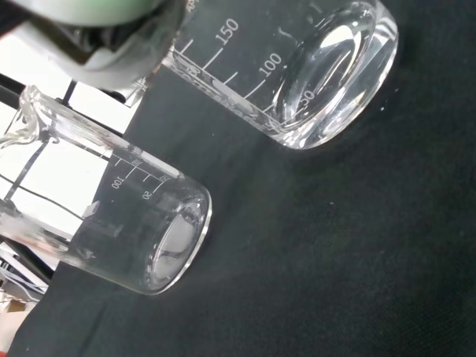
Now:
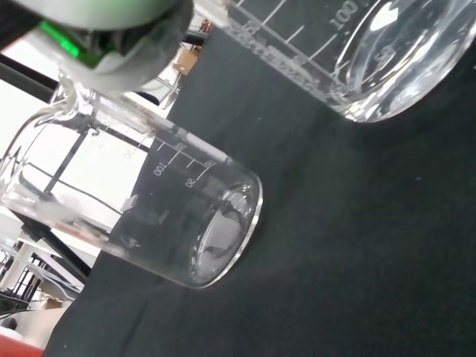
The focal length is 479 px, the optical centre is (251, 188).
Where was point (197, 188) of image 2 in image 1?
[153, 202]
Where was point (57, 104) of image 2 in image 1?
[20, 131]
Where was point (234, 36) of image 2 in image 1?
[179, 75]
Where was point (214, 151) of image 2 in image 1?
[167, 168]
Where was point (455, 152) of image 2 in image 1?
[359, 182]
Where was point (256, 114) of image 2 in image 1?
[212, 130]
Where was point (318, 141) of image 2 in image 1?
[260, 163]
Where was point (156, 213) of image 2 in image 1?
[114, 225]
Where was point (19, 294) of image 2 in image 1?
out of view
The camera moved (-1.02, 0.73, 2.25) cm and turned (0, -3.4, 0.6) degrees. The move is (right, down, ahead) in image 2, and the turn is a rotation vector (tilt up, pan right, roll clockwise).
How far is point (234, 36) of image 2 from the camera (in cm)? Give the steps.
In image 1: (179, 75)
Lens distortion: small
Without the rotation = (179, 75) rotated by (0, 3.4, -0.6) degrees = (207, 76)
Parallax in y = 76 - 36 = 40 px
Pixels from centre = 76 - 188 = -112 px
Depth = (focal length * move down - pixels from centre * move ahead) / parallax = (479 * 0.73 - (-112) * 2.25) / 40 = (349.67 - (-252)) / 40 = 601.67 / 40 = 15.0 cm
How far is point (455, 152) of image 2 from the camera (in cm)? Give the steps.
In image 1: (359, 182)
Lens distortion: small
Without the rotation = (359, 182) rotated by (0, 3.4, -0.6) degrees = (389, 181)
Parallax in x = 389 - 455 = -66 px
Pixels from centre = 389 - 251 = 138 px
Depth = (focal length * move right - pixels from centre * move ahead) / parallax = (479 * (-1.02) - 138 * 2.25) / (-66) = (-488.58 - 310.5) / (-66) = -799.08 / (-66) = 12.1 cm
